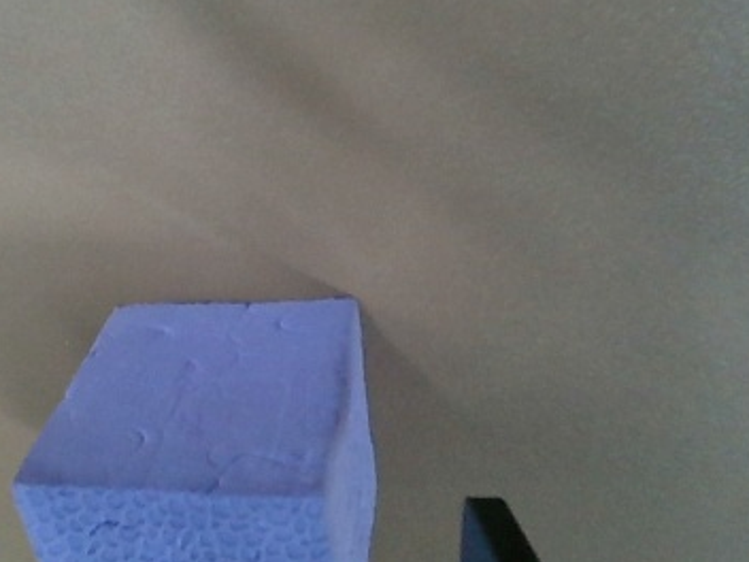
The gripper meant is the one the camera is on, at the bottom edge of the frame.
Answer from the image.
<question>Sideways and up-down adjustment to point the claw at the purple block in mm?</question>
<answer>left: 3 mm; up: 17 mm</answer>
